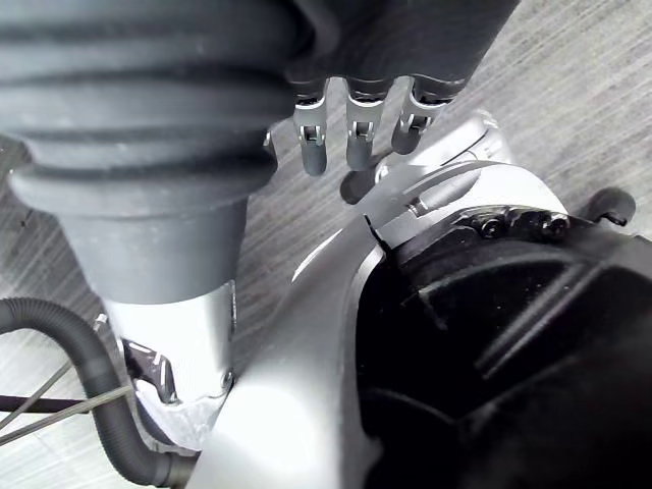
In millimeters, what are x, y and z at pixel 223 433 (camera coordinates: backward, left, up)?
(-70, 21, -40)

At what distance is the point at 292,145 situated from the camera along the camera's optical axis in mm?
624

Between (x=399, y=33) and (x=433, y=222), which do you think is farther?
(x=433, y=222)

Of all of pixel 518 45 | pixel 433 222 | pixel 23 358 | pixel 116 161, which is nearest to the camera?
pixel 116 161

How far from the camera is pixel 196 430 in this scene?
0.253 ft

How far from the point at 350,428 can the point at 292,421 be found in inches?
0.46

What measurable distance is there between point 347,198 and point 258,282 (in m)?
0.31

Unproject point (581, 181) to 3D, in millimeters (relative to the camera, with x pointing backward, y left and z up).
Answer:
(-508, -442, 125)

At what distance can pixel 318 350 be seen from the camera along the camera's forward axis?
0.07 metres

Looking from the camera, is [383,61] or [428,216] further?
[428,216]

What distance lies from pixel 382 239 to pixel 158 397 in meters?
0.13

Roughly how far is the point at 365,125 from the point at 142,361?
5.12 inches

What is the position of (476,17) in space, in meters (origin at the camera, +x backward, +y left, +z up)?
(-0.060, -0.032, 0.047)

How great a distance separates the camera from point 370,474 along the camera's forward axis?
0.211 feet

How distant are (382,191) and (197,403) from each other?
0.22 m

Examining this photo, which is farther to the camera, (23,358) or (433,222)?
(23,358)

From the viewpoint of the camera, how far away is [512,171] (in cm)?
18.2

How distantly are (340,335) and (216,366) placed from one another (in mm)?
28

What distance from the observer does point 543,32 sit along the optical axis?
1.497 ft

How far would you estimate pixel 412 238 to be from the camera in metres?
0.17

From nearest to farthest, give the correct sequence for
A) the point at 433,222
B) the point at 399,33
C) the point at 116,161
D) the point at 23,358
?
the point at 116,161, the point at 399,33, the point at 433,222, the point at 23,358

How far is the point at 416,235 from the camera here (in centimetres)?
17.2

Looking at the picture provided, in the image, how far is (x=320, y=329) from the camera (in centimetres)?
7.0
